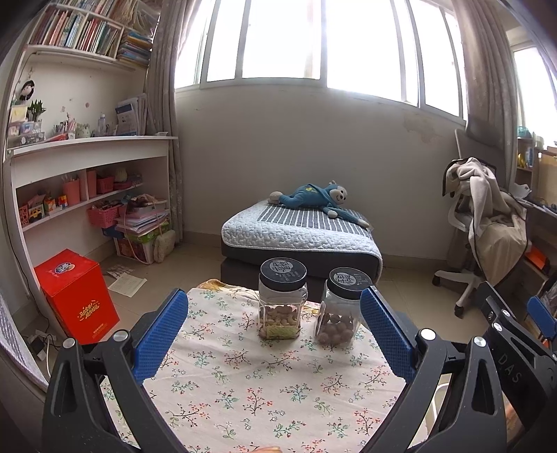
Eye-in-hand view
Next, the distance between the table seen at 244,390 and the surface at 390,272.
120.5 centimeters

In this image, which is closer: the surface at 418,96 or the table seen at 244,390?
the table seen at 244,390

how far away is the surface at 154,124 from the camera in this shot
106.1 centimeters

